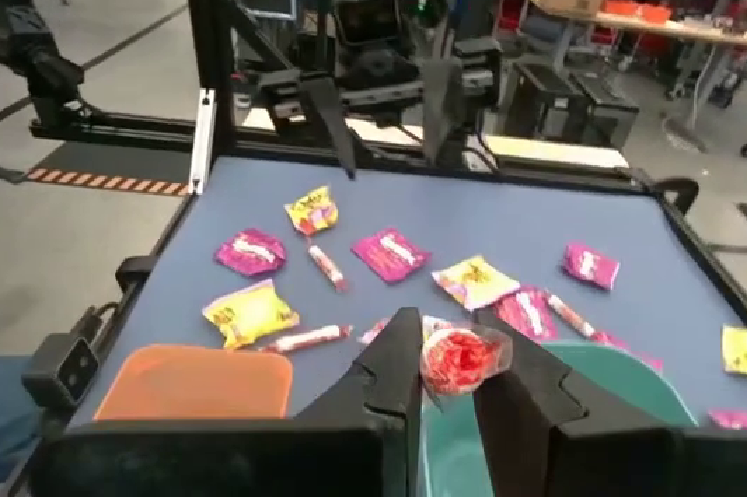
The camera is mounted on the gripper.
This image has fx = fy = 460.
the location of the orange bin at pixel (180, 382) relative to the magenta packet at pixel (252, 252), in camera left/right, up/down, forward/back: 0.3 centimetres left, 10.6 centimetres down and 16.6 centimetres back
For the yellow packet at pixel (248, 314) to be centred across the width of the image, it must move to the right.
